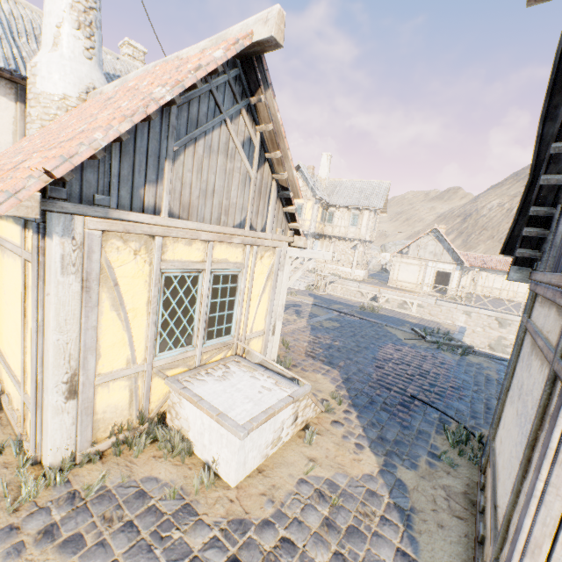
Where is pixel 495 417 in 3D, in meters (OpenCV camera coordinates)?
(3.27, 2.08, 4.28)

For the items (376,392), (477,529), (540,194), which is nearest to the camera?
(477,529)

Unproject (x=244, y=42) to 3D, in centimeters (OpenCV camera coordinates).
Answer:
(-47, -306, 360)

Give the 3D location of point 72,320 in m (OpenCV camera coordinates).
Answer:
(-2.33, 0.45, 3.13)

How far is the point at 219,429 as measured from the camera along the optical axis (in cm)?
356

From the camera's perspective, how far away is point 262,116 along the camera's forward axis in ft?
15.0

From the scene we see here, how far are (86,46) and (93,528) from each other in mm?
9512

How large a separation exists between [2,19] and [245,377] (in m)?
11.1

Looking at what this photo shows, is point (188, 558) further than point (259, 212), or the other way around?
point (259, 212)

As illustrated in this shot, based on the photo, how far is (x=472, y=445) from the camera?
484 centimetres

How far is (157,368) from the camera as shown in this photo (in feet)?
13.5

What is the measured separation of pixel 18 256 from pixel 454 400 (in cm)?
839

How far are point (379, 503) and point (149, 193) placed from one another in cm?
486

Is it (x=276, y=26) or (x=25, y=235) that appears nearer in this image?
(x=25, y=235)

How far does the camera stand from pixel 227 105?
4.20 m

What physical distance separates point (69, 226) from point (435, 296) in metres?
26.5

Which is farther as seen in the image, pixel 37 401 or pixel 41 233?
pixel 37 401

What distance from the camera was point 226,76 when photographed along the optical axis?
4.04 m

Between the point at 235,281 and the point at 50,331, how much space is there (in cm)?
269

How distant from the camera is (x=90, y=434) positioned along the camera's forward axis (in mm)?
3518

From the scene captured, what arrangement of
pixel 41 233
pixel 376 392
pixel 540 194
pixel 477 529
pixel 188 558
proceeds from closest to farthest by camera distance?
pixel 188 558 < pixel 41 233 < pixel 477 529 < pixel 540 194 < pixel 376 392

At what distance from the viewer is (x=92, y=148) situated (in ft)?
8.46

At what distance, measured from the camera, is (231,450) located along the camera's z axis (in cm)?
344
